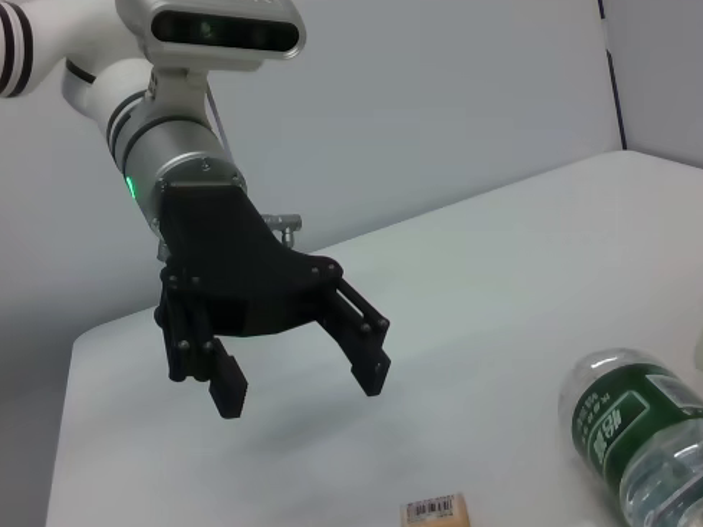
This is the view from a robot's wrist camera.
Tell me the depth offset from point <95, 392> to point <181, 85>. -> roughly -9.0 inches
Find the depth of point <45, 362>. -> roughly 34.2 inches
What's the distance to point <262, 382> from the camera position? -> roughly 25.0 inches
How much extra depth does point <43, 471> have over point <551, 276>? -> roughly 8.9 inches
